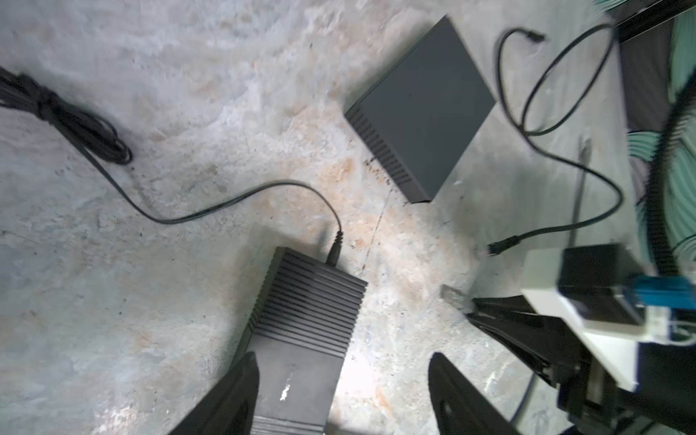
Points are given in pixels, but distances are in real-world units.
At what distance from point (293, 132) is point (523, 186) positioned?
0.315 m

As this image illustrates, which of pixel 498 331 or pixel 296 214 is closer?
pixel 296 214

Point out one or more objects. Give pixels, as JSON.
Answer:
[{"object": "thin black cord", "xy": [336, 249]}]

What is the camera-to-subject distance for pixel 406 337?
220 mm

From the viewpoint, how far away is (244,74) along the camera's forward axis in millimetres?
179

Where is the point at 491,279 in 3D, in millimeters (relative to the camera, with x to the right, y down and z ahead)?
(170, 60, 279)

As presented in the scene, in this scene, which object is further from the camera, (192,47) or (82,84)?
(192,47)

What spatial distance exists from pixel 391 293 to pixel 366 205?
0.076 m

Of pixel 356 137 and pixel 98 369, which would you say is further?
pixel 356 137

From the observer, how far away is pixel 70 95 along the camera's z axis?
136mm

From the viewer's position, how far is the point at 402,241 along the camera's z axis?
0.228 metres

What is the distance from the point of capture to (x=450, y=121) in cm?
23.7

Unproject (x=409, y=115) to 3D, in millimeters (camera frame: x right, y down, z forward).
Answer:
(58, -88, 213)

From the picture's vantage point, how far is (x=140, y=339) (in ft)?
0.455

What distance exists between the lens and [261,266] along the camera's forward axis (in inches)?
6.72

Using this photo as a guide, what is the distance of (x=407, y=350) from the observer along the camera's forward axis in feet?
0.720

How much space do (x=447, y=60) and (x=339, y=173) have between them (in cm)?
16.0

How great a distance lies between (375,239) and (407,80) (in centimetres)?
13.4
